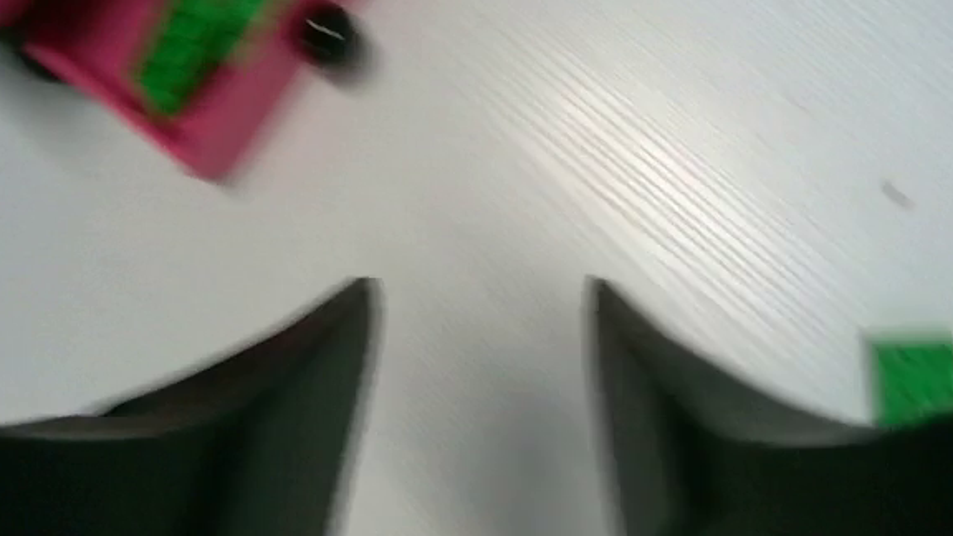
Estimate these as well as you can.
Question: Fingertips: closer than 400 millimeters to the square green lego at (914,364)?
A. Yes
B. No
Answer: A. Yes

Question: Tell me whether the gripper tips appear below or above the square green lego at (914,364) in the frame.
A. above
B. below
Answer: A. above

